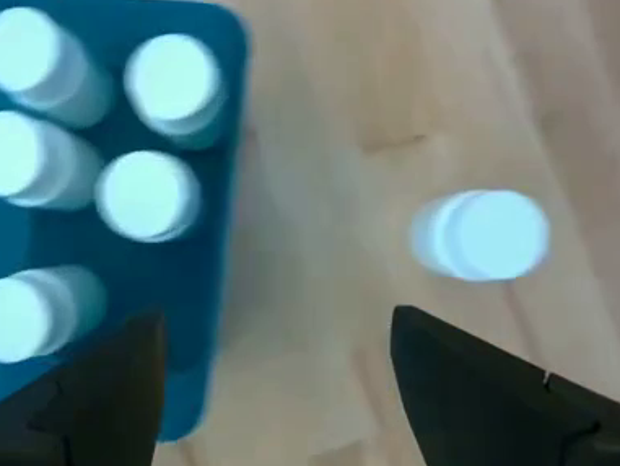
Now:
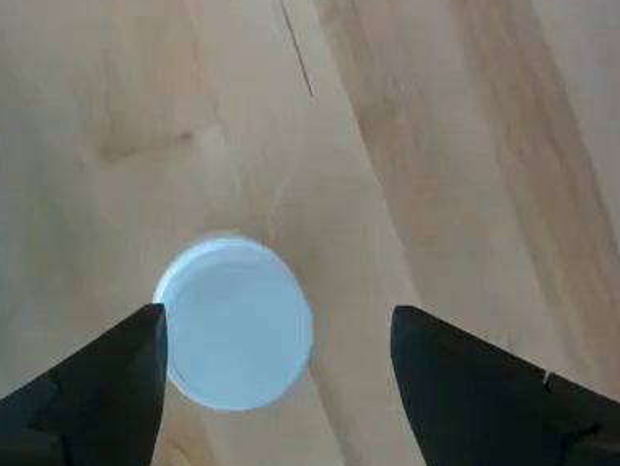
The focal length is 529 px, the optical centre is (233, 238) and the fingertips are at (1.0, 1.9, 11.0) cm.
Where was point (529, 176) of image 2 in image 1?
out of view
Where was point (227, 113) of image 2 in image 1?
[448, 121]
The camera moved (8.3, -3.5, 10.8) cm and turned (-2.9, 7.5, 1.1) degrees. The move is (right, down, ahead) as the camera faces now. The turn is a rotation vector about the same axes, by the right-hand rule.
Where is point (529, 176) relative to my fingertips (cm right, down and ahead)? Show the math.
Same point in image 1: out of view, so can't triangulate
Depth ≈ 20.9 cm
Right of the camera = (x - centre x) · depth / focal length = (529 - 233) · 20.9 / 529 = 11.7 cm
Down from the camera = (y - centre y) · depth / focal length = (176 - 238) · 20.9 / 529 = -2.4 cm
From the fingertips = (right, down, depth) - fingertips = (11.7, -2.4, 20.9) - (1.0, 1.9, 11.0) = (10.7, -4.3, 9.9) cm
Between the fingers? no
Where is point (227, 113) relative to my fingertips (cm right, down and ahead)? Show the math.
Same point in image 1: (448, 121)
Lens distortion: small
With the camera's turn undone = (448, 121) rotated by (2.9, -7.5, -1.1) degrees = (371, 95)
Disparity in x = 371 - 227 = 144 px
Pixels from centre = 371 - 233 = 138 px
Depth = (focal length · move right - pixels from centre · move ahead) / disparity = (529 · 8.3 - 138 · 10.8) / 144 = (4390.7 - 1490.4) / 144 = 2900.3 / 144 = 20.1 cm
Right of the camera = (x - centre x) · depth / focal length = (227 - 233) · 20.1 / 529 = -0.2 cm
Down from the camera = (y - centre y) · depth / focal length = (113 - 238) · 20.1 / 529 = -4.7 cm
From the fingertips = (right, down, depth) - fingertips = (-0.2, -4.7, 20.1) - (1.0, 1.9, 11.0) = (-1.2, -6.6, 9.1) cm
Between the fingers? no
